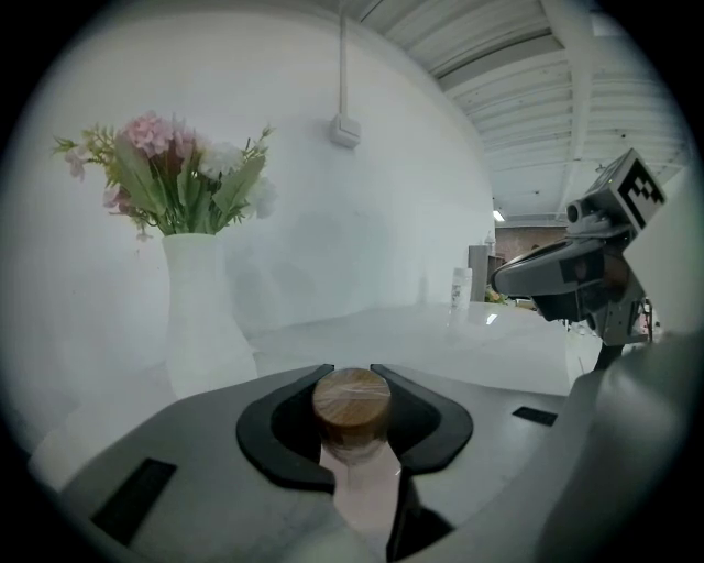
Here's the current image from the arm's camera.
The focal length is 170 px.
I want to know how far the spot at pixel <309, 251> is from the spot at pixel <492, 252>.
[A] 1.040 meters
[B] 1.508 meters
B
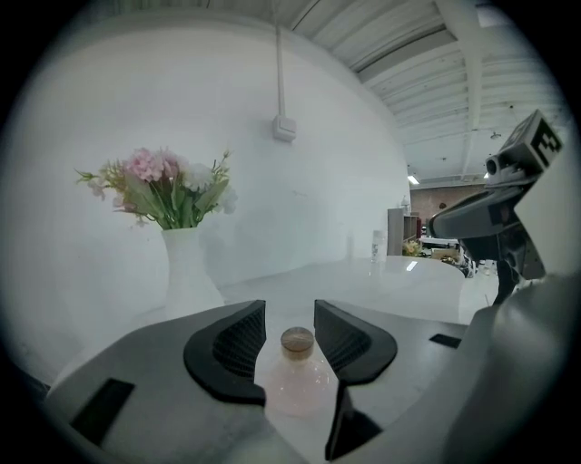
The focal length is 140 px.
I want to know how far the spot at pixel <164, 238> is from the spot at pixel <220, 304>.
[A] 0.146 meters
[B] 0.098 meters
A
